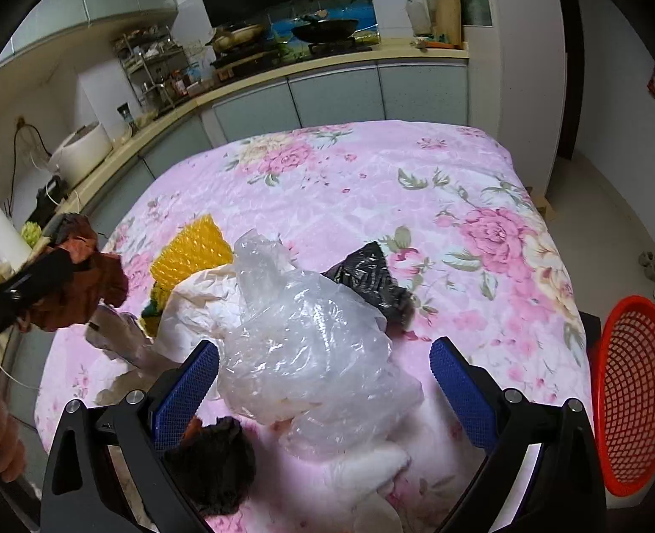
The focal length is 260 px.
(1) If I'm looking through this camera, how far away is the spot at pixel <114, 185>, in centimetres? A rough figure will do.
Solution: 54 cm.
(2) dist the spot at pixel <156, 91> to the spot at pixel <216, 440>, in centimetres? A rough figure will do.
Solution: 151 cm.
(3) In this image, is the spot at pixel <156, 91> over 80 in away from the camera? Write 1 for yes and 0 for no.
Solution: 0
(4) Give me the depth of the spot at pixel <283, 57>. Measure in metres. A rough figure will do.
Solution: 1.14 m.
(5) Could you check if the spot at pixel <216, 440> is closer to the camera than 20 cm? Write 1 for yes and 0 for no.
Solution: 1
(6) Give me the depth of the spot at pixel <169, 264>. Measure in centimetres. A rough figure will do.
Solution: 16 cm.
